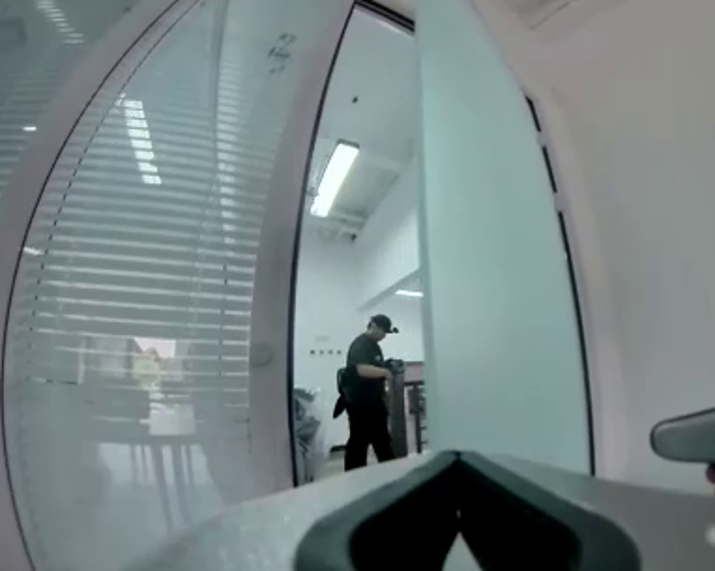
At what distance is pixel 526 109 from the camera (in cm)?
95.6

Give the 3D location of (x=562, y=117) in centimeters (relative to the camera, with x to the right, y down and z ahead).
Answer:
(94.1, -87.8, 105.0)

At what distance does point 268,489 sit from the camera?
0.327m

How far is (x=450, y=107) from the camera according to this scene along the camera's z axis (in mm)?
732

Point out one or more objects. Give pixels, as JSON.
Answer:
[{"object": "person", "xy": [369, 394]}]

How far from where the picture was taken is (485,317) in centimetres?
56.5

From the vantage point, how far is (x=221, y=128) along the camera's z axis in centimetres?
45.2

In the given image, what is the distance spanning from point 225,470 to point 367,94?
2.923 m

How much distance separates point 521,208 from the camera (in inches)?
28.59

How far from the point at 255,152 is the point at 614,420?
1.203m

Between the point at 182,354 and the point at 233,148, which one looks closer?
the point at 182,354

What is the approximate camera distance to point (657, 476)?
451 mm

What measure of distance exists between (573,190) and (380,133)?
240.4 cm

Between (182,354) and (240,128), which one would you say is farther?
(240,128)

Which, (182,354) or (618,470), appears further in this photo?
(618,470)

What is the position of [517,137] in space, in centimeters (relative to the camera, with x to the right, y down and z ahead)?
(53.4, -54.8, 84.2)

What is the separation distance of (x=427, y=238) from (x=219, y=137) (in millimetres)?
419

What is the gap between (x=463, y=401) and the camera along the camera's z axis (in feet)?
1.590
